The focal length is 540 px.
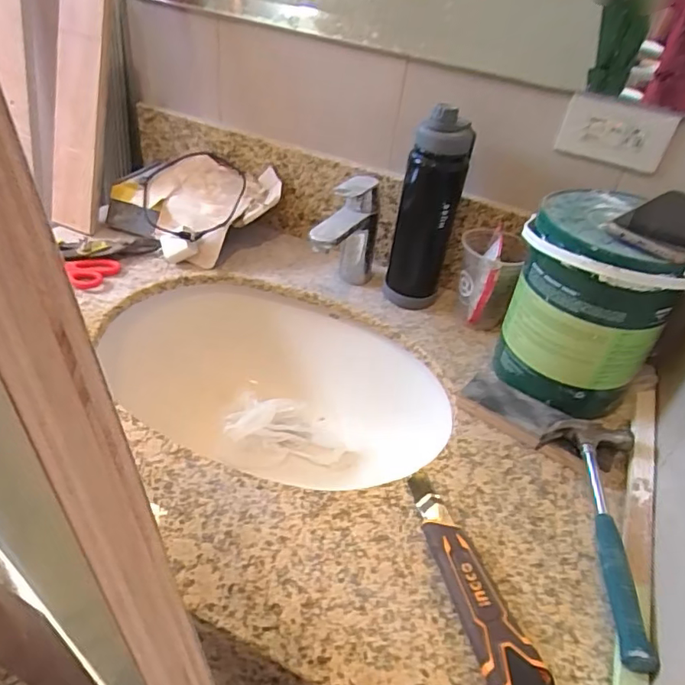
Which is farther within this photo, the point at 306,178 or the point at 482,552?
the point at 306,178

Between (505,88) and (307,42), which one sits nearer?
(505,88)

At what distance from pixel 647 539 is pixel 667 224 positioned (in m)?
0.367

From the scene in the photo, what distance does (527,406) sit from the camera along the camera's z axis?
623 mm

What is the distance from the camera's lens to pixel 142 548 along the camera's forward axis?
0.147m

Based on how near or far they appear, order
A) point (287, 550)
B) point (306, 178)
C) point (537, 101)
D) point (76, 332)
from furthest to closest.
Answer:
point (306, 178)
point (537, 101)
point (287, 550)
point (76, 332)

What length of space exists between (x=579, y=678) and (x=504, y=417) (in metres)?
0.267

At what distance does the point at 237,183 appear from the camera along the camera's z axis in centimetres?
85.2

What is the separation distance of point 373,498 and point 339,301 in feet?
1.093

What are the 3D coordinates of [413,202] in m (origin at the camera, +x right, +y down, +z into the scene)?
(0.096, -0.191, 0.732)

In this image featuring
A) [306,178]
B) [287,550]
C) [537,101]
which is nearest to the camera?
[287,550]

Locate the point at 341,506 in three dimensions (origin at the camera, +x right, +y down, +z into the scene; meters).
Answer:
(-0.001, 0.156, 0.512)

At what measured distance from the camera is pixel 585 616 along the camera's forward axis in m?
0.456

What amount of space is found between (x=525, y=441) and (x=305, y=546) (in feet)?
0.904

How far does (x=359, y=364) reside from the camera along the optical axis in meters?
0.847

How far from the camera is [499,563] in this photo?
48.5 centimetres

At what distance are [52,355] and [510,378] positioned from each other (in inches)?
24.15

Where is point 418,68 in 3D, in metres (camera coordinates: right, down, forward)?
(0.101, -0.363, 0.712)

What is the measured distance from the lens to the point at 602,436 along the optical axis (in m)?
0.577

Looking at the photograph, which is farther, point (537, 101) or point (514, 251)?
point (514, 251)

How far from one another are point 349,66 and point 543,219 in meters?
0.369

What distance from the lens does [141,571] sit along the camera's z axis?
14.9 centimetres

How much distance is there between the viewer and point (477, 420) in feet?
2.036
